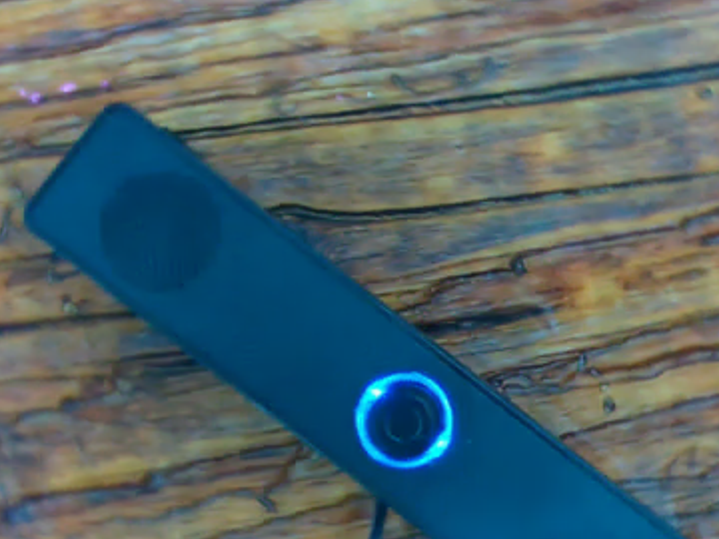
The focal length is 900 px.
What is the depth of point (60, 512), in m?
0.40
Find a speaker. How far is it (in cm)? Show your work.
Pixel: (134, 212)
Edges: (331, 457), (424, 337)
Span in pixels = sqrt((424 - 331)**2 + (457 - 337)**2) = 152 px
Actual span ~ 5.7 cm
Depth = focal length * actual span / span in pixels = 900 * 5.7 / 152 = 33.8 cm
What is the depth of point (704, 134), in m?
0.39
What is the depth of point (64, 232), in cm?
33.1
